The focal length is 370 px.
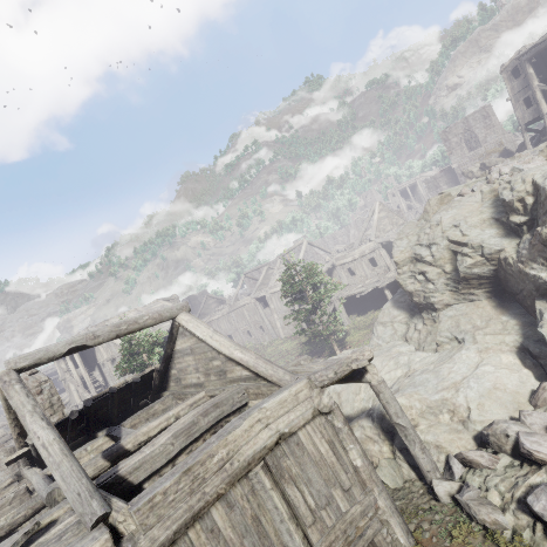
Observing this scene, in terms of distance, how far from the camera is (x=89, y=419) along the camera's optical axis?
1204 centimetres

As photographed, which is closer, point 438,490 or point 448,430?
point 438,490

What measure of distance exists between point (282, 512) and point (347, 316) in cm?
2752

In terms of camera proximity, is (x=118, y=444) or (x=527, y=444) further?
(x=118, y=444)

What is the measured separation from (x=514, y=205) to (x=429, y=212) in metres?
4.76

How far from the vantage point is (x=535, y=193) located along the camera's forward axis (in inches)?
473

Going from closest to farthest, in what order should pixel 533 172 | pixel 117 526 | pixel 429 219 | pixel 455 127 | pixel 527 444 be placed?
pixel 117 526 < pixel 527 444 < pixel 533 172 < pixel 429 219 < pixel 455 127

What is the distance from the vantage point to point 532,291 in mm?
11998

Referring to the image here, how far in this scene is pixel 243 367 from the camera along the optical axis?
988 cm

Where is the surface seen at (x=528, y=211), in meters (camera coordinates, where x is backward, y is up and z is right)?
(-12.15, 1.89, 8.00)

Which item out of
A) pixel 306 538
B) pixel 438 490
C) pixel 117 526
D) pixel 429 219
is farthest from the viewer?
pixel 429 219

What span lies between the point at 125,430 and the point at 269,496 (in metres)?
5.90

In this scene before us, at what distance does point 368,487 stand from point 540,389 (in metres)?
5.80

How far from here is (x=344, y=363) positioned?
361 inches

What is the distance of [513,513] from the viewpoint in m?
7.87

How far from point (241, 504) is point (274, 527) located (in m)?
0.87

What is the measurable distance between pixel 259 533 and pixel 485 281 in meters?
12.1

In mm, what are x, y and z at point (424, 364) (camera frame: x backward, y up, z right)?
(-14700, -3651, 5916)

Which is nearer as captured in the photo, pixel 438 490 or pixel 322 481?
pixel 322 481

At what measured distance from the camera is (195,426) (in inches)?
344

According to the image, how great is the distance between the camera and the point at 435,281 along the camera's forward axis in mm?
15705

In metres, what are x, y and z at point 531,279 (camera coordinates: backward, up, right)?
(-11.65, -0.23, 7.83)

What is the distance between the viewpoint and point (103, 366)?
1313 inches
